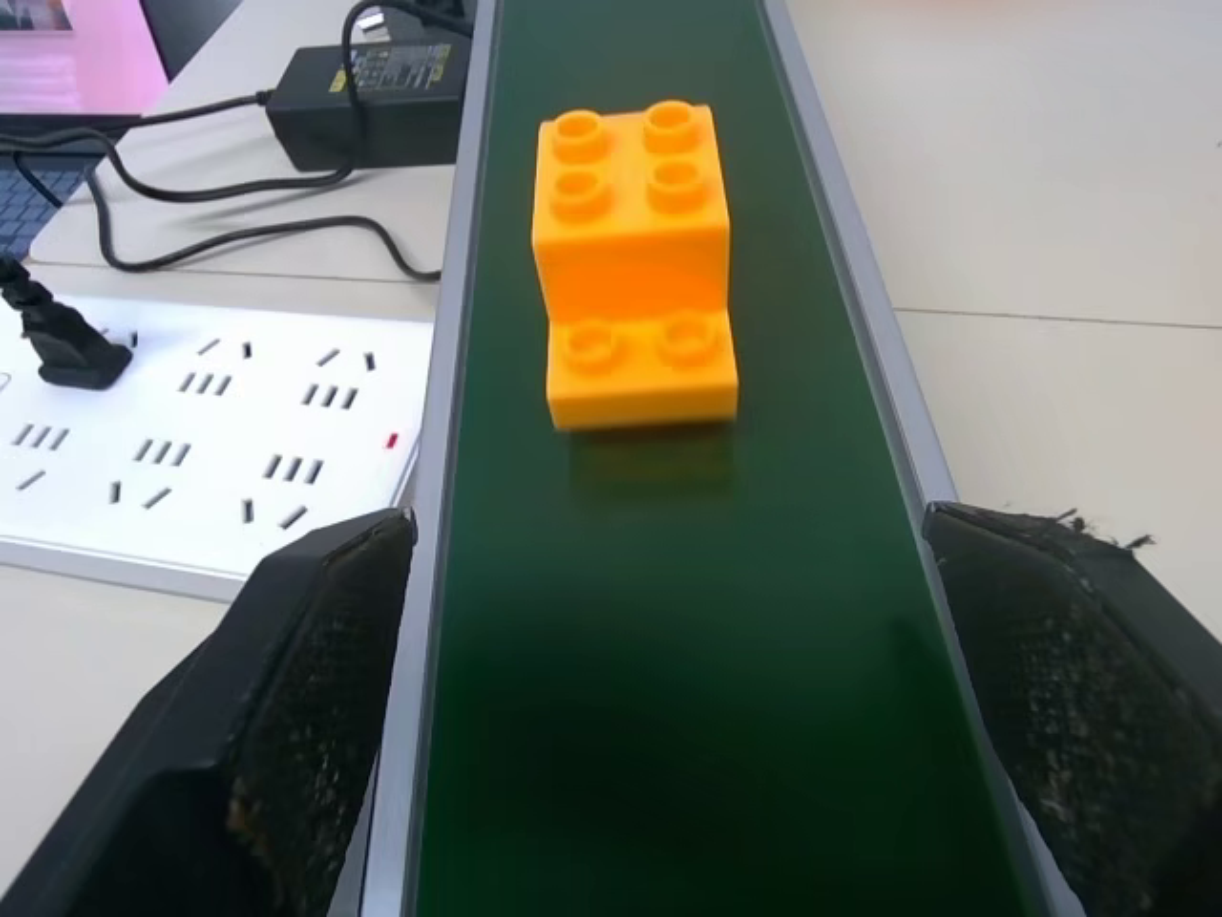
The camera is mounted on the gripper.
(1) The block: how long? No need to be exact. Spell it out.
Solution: six centimetres
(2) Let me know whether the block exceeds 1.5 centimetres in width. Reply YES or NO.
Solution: YES
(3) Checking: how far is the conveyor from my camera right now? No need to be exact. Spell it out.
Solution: twelve centimetres
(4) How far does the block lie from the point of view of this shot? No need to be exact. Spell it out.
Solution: thirteen centimetres
